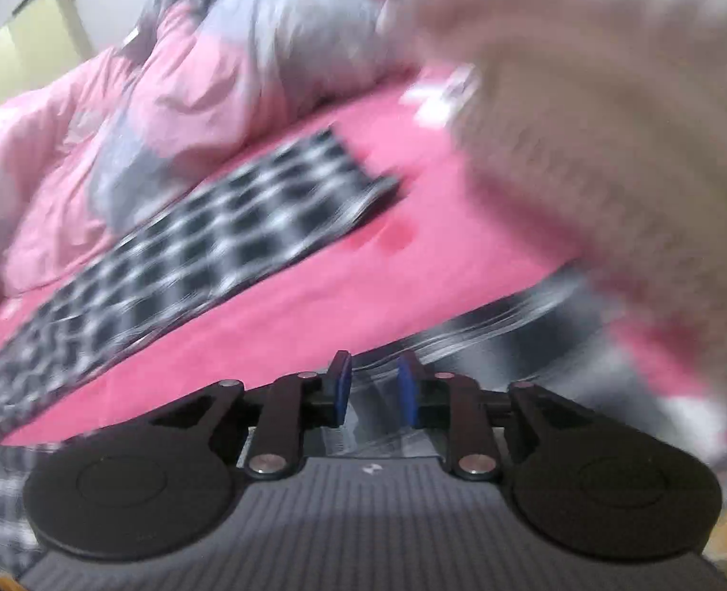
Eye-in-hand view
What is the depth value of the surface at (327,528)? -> 45 mm
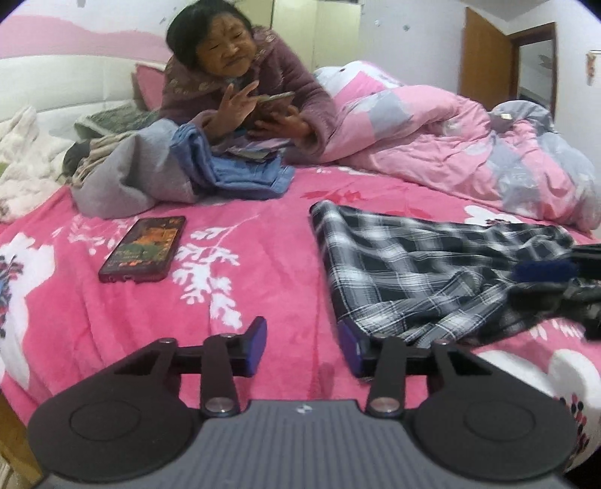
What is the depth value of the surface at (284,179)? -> 530 mm
